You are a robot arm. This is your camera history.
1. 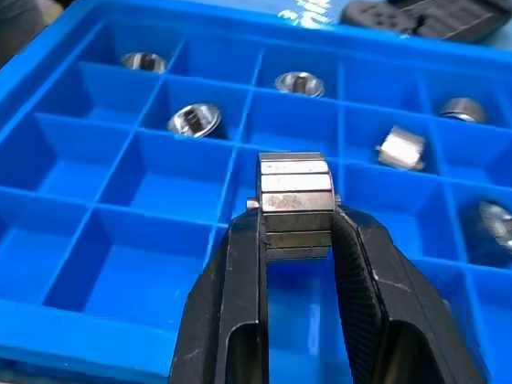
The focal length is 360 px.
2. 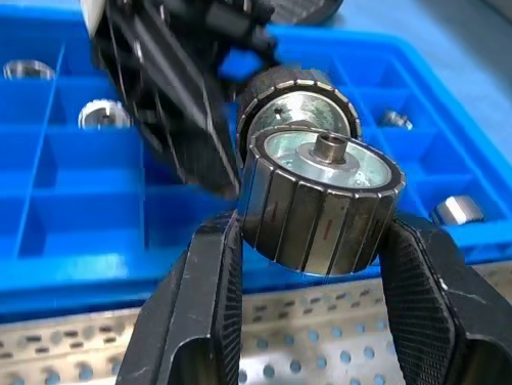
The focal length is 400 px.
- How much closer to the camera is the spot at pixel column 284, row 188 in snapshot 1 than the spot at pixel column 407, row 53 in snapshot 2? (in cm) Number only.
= 22.7
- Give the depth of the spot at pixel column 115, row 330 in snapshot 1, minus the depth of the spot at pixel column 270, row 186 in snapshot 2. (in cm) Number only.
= 2.1
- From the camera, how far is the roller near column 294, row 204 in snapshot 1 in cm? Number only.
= 10.0
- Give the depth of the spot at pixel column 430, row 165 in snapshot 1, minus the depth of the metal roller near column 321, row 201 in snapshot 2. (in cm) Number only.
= 10.5
